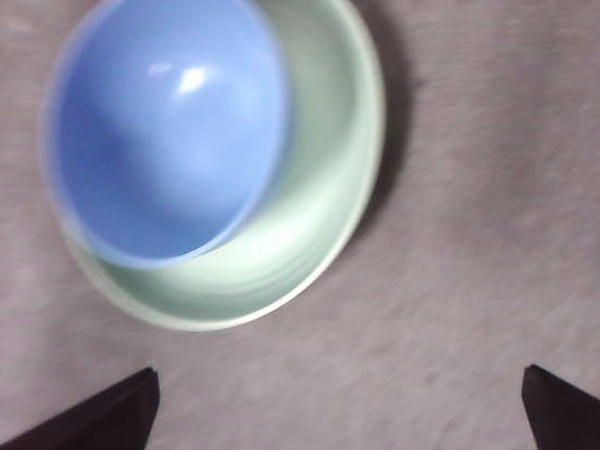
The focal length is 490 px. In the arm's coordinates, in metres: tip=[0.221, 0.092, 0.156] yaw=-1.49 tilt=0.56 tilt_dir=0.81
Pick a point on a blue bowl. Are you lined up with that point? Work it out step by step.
Blue bowl: at (161, 127)
Spot straight below the gripper: (444, 333)
Offset right in the picture ≈ -0.166 m
Offset up in the picture ≈ 0.116 m
Picture right, in the arm's axes = (cos(yaw), sin(yaw)) = (cos(-1.49), sin(-1.49)) = (0.081, -0.997)
Picture up, in the arm's axes = (-sin(yaw), cos(yaw)) = (0.997, 0.081)
Move = offset right × picture right + offset up × picture up = -0.166 × (0.081, -0.997) + 0.116 × (0.997, 0.081) = (0.102, 0.175) m
Goal = tip + move = (0.221, 0.092) + (0.102, 0.175) = (0.323, 0.267) m
Length of the move = √(0.102² + 0.175²) = 0.203 m
Lined up (within 0.02 m)? 0.203 ≥ 0.02, so no
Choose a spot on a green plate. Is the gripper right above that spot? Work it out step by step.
Green plate: at (331, 186)
Spot straight below the gripper: (444, 333)
Offset right in the picture ≈ -0.057 m
Offset up in the picture ≈ 0.076 m
Picture right, in the arm's axes = (cos(yaw), sin(yaw)) = (cos(-1.49), sin(-1.49)) = (0.081, -0.997)
Picture up, in the arm's axes = (-sin(yaw), cos(yaw)) = (0.997, 0.081)
Move = offset right × picture right + offset up × picture up = -0.057 × (0.081, -0.997) + 0.076 × (0.997, 0.081) = (0.071, 0.063) m
Goal = tip + move = (0.221, 0.092) + (0.071, 0.063) = (0.292, 0.155) m
Length of the move = √(0.071² + 0.063²) = 0.095 m
Lined up (within 0.02 m)? 0.095 ≥ 0.02, so no
